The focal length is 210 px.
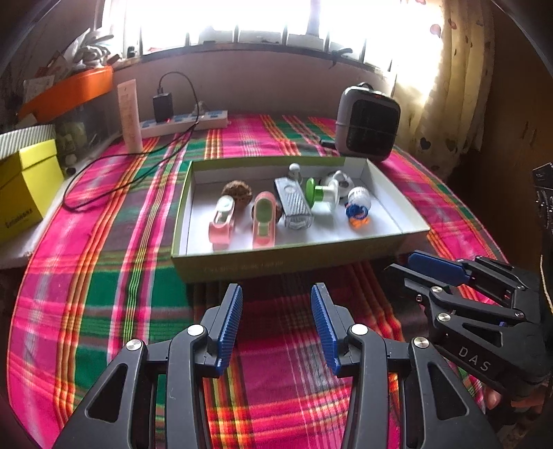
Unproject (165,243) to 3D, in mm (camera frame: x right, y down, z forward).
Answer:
(-107, 8, 184)

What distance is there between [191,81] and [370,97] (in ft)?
1.526

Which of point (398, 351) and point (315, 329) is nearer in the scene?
point (398, 351)

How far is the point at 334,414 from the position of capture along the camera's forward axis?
98mm

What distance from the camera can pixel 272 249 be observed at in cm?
14.6

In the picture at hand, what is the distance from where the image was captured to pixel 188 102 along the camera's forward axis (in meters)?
0.476

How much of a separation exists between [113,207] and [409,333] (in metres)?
0.350

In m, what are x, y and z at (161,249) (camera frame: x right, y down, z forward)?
(-0.107, 0.013, 0.179)

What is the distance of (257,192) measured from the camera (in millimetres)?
247

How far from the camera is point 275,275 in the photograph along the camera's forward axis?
6.81 inches

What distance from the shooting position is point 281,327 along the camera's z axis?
0.469ft

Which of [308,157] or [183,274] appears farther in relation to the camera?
[308,157]

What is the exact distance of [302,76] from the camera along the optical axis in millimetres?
503

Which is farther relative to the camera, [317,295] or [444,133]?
[444,133]

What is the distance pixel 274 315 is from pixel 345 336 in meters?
0.083

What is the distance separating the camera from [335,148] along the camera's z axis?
0.375m

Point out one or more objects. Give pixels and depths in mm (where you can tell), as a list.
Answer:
- blue-and-orange trinket (357, 212): 216 mm
- shallow green-edged box (297, 265): 167 mm
- yellow box (24, 193)
- grey heater (368, 122): 303 mm
- green-and-white knob (319, 195): 220 mm
- grey grater (293, 204): 202 mm

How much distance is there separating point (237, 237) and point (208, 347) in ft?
0.435
